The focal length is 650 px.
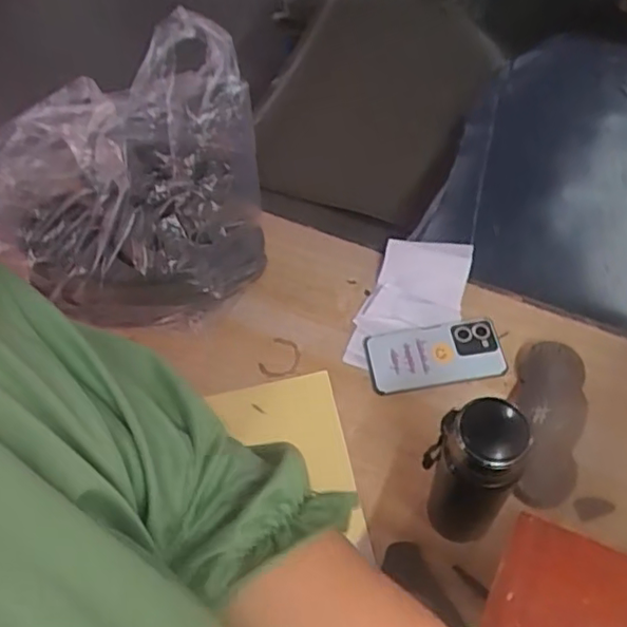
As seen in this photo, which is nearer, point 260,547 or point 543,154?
point 260,547

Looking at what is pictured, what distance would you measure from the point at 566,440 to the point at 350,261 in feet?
1.24

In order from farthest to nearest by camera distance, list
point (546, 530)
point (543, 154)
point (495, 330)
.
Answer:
1. point (543, 154)
2. point (495, 330)
3. point (546, 530)

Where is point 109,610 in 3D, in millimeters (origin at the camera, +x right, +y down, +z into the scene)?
(-81, 117, 258)

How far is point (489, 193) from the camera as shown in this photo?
1205mm

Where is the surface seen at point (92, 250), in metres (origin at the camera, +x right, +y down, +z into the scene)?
(-0.280, -0.080, 0.828)

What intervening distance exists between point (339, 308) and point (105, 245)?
319mm

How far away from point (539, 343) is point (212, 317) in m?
0.43

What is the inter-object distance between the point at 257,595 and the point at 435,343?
21.87 inches

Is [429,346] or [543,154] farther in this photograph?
[543,154]

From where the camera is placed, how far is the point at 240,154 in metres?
0.77

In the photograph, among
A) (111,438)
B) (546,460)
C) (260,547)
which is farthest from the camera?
(546,460)

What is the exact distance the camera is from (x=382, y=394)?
0.82 meters

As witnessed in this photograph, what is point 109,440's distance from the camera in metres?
0.30

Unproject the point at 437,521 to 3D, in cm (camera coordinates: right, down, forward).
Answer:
(13.7, 23.0, 72.2)

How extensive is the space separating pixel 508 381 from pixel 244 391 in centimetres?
33.2

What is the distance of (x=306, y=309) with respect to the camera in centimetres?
90.5

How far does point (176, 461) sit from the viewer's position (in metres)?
0.35

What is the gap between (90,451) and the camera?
283mm

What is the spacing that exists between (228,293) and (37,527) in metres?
0.64

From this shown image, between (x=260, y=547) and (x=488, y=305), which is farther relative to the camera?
(x=488, y=305)

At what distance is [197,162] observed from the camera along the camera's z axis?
2.581 ft

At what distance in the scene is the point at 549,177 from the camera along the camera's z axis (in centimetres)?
124.7
